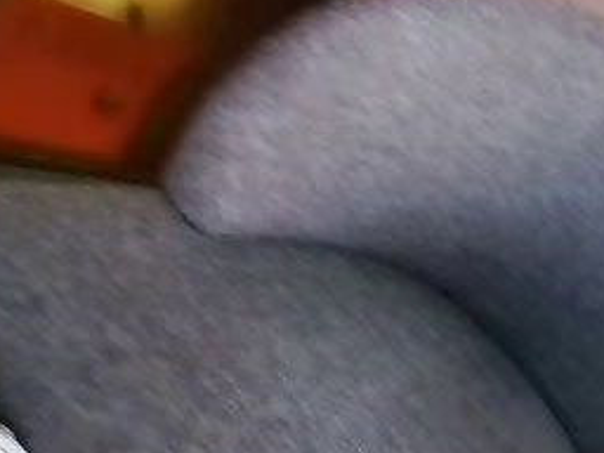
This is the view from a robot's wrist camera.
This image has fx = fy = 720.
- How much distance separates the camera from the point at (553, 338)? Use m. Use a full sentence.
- From the lens, the point at (553, 338) is about 0.846 meters away.
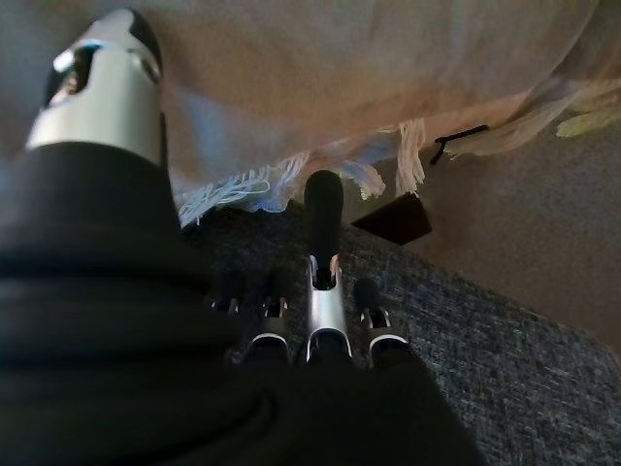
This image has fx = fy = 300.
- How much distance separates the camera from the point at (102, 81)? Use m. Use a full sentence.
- From the lens, the point at (102, 81) is about 0.061 meters away.
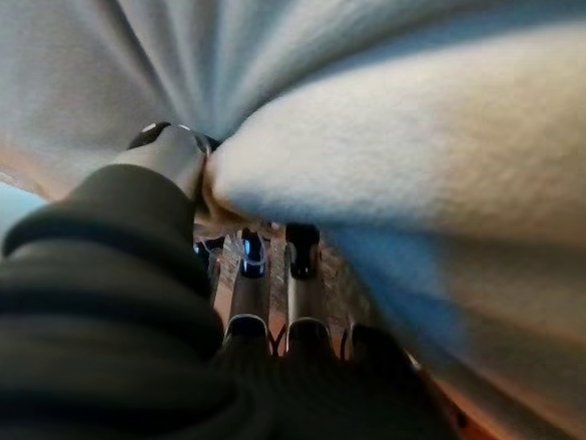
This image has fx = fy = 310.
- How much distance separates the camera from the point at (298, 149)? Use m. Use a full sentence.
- From the lens, the point at (298, 149) is about 0.076 meters away.
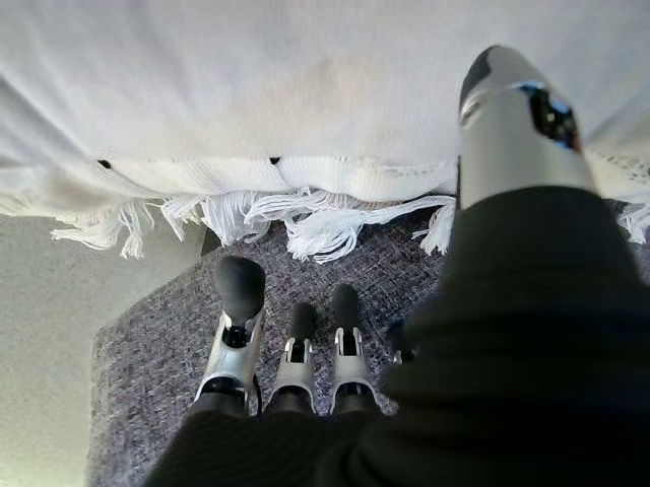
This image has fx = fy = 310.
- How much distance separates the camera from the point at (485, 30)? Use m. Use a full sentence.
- From the lens, the point at (485, 30) is about 0.104 meters away.
